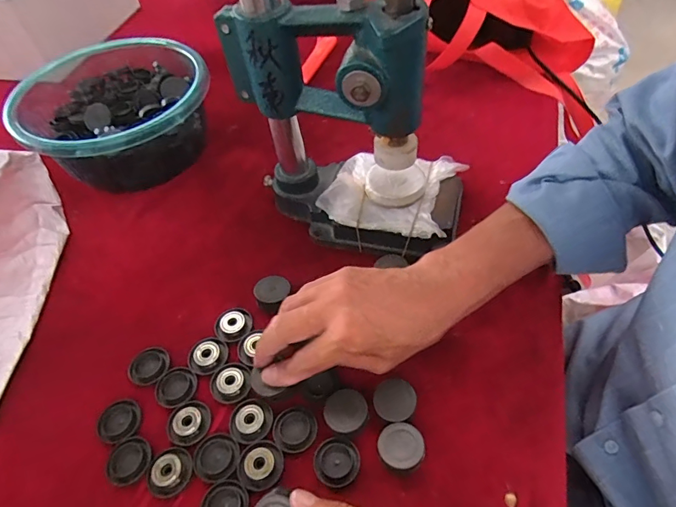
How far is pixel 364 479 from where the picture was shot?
1.001 feet

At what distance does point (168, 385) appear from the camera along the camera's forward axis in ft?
1.189

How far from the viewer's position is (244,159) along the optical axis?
53.5cm

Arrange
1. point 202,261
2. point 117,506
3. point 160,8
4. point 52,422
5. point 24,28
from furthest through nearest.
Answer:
point 160,8 > point 24,28 > point 202,261 > point 52,422 > point 117,506

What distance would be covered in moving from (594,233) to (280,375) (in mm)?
272

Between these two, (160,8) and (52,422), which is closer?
(52,422)

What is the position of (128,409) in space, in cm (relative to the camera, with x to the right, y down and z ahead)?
(-16.7, 12.5, 35.3)

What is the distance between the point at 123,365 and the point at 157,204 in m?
0.191

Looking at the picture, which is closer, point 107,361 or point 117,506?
point 117,506

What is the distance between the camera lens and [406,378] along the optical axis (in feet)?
1.115

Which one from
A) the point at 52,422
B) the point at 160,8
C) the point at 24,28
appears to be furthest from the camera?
the point at 160,8

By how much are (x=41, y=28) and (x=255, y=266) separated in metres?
0.616

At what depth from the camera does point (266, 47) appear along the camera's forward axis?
1.090ft

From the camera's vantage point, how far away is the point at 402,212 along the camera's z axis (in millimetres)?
418

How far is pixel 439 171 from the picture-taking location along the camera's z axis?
1.462 feet

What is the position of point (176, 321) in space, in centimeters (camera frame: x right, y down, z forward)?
(-14.7, 6.3, 40.4)

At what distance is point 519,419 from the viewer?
1.044 ft

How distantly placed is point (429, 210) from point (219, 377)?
243mm

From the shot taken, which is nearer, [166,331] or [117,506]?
[117,506]

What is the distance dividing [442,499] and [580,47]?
0.591 metres

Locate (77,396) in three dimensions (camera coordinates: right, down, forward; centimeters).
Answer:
(-21.3, 11.7, 36.4)

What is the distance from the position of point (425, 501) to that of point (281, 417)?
0.395 ft

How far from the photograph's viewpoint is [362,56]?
0.319 meters
